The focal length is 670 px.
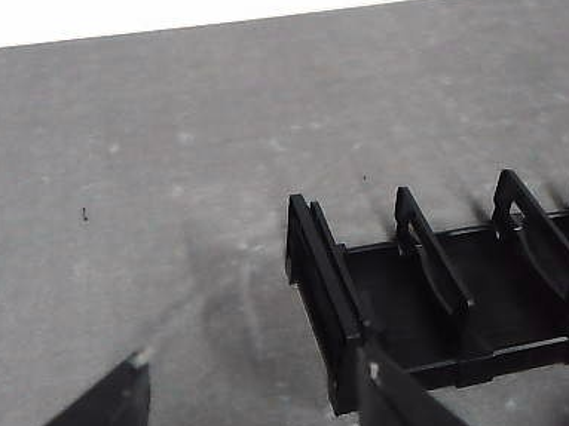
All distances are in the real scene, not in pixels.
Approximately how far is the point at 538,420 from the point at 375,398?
14.25 inches

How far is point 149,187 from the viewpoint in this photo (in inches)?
22.33

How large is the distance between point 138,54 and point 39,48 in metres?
0.111

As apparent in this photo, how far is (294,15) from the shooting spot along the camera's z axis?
78.7 centimetres

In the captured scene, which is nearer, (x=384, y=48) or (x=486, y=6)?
(x=384, y=48)

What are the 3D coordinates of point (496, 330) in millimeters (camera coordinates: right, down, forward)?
(139, 77, 453)

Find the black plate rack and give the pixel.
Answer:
[482,299]

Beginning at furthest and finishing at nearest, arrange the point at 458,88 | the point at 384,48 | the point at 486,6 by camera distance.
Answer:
the point at 486,6, the point at 384,48, the point at 458,88

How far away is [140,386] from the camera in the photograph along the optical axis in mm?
110

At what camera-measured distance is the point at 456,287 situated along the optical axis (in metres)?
0.400

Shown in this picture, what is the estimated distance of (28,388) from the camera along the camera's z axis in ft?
1.402

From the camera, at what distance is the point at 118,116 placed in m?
0.638

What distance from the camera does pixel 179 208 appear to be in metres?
0.550

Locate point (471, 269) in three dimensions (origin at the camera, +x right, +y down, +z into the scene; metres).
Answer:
(0.134, 0.041, 0.492)

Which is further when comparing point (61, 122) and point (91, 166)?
point (61, 122)

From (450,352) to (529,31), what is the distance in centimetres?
46.3

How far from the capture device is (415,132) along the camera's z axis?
628 mm

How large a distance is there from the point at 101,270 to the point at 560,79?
48.9 cm
